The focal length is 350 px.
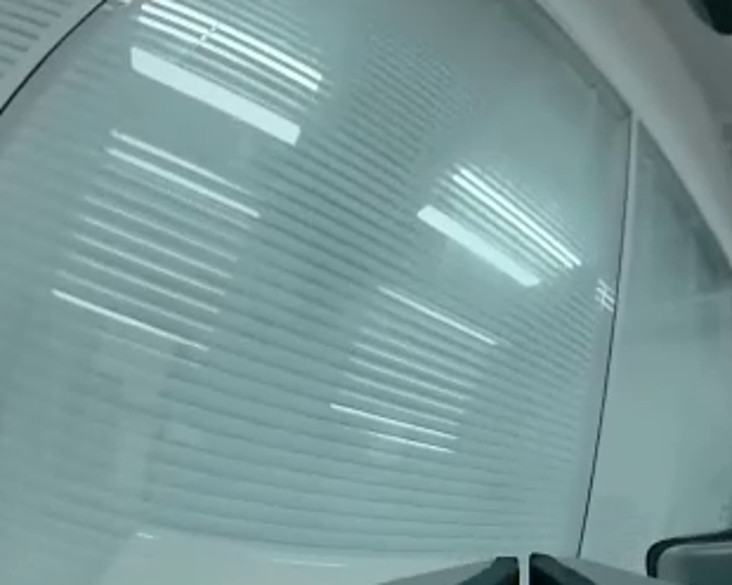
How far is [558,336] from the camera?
620 millimetres

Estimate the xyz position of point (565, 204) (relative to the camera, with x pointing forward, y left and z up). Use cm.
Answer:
(72.7, -42.4, 22.0)

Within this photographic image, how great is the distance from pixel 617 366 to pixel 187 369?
81.4 centimetres

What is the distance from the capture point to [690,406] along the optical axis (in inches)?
30.38

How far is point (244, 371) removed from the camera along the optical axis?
428 mm

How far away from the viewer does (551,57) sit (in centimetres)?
87.7

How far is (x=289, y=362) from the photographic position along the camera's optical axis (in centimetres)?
44.7

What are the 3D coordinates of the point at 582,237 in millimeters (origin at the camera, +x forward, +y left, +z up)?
(721, -470, 149)

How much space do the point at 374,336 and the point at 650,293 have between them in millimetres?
830

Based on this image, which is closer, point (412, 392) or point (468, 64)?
point (412, 392)

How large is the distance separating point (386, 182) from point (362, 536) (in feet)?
1.638

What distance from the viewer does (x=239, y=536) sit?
0.367 meters

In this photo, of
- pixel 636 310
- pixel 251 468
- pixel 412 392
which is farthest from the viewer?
pixel 636 310

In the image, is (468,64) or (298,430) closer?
(298,430)

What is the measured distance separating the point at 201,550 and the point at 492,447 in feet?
1.396

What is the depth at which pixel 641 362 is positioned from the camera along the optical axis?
0.712 metres

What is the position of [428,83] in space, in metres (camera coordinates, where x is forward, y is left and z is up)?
(0.651, -0.089, 0.389)

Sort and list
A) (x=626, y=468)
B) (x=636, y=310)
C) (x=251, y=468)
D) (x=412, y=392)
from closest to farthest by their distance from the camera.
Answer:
(x=251, y=468) → (x=412, y=392) → (x=626, y=468) → (x=636, y=310)

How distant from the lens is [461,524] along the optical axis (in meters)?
0.450

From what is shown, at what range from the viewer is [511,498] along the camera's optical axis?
488 mm

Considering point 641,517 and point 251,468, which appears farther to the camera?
point 641,517

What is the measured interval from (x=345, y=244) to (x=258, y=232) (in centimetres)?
11.2

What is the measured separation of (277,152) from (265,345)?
25.7 cm
